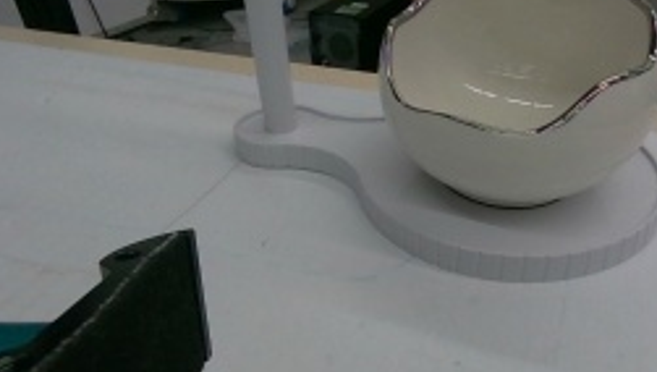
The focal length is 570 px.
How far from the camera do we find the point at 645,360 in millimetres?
204

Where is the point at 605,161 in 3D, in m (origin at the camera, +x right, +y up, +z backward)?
(0.120, 0.011, -0.233)

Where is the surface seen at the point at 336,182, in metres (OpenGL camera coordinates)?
(0.005, 0.002, -0.331)

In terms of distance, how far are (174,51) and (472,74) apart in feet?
1.167

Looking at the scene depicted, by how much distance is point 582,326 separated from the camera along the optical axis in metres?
0.222

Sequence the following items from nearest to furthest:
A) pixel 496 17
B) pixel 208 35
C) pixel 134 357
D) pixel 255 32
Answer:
1. pixel 134 357
2. pixel 496 17
3. pixel 255 32
4. pixel 208 35

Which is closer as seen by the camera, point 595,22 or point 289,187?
point 595,22

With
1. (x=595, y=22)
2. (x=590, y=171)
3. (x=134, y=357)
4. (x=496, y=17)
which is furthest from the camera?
(x=496, y=17)

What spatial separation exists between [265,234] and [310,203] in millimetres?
34

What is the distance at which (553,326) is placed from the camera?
224 mm

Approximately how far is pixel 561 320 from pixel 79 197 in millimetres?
267

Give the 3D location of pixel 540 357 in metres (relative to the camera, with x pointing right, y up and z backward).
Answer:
(0.083, -0.067, -0.211)

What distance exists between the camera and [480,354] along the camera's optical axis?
21.6cm

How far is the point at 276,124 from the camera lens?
35.8 centimetres

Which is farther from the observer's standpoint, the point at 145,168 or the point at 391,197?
the point at 145,168

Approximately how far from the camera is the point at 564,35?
28.6 cm

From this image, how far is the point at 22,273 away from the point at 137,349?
246 mm

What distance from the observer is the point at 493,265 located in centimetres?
25.0

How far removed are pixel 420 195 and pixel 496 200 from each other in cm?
4.4

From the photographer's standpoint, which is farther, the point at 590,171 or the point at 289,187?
the point at 289,187

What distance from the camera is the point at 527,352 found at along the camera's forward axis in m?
0.214

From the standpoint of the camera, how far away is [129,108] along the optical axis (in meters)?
0.440

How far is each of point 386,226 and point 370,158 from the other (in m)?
0.055
